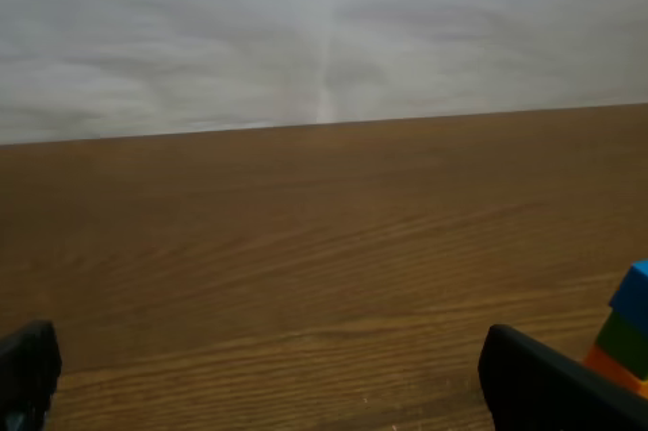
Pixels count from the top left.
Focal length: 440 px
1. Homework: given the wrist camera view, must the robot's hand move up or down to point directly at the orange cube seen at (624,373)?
down
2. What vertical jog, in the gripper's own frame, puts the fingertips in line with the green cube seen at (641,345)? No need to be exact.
down: 0.09 m
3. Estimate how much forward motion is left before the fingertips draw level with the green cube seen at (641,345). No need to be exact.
0.10 m
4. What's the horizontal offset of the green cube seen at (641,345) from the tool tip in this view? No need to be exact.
right: 0.18 m
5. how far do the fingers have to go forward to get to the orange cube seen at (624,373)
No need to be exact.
0.10 m
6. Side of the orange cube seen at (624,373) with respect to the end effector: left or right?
right
